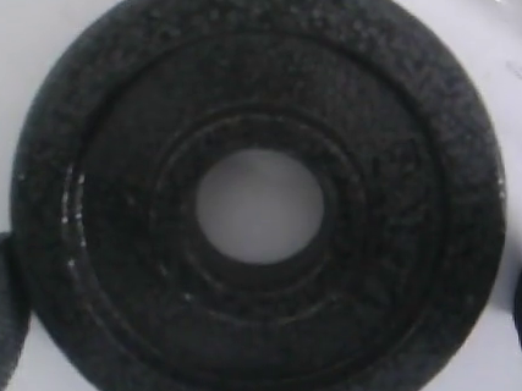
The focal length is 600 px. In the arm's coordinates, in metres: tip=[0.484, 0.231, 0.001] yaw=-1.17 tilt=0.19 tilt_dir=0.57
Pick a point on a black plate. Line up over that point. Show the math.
Black plate: pixel (257, 55)
Spot straight below the gripper: (275, 272)
Gap right in the image ~ -0.004 m
Gap up in the image ~ 0.045 m
Image right, in the arm's axes = (cos(yaw), sin(yaw)) = (cos(-1.17), sin(-1.17)) = (0.390, -0.921)
Image up, in the arm's axes = (-sin(yaw), cos(yaw)) = (0.921, 0.390)
Move = gap right * image right + gap up * image up = -0.004 * (0.390, -0.921) + 0.045 * (0.921, 0.390) = (0.040, 0.021) m
Target = tip + move = (0.484, 0.231) + (0.040, 0.021) = (0.524, 0.252) m
Length of the move = sqrt(0.040**2 + 0.021**2) = 0.045 m
Lined up before moving (within 0.02 m)? 0.045 >= 0.02, so no
